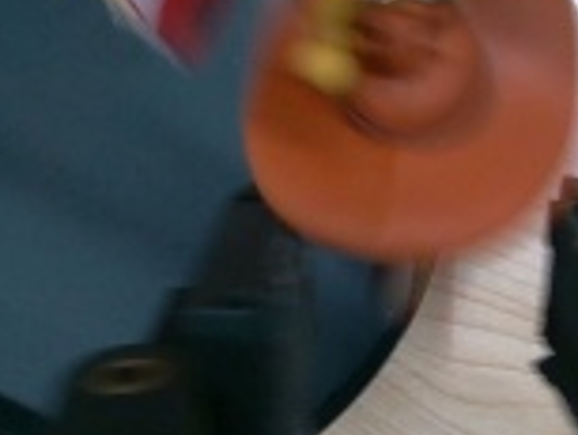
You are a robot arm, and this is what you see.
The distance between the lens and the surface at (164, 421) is 0.065 m.
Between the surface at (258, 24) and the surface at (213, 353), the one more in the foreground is the surface at (213, 353).
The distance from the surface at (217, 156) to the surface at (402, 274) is 0.056 m.
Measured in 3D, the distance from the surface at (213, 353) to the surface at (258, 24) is 0.153 m.
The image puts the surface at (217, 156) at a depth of 0.215 m.
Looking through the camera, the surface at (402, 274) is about 0.208 m away.
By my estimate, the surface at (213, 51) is 0.215 m from the camera.
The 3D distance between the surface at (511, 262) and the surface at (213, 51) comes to 0.095 m.
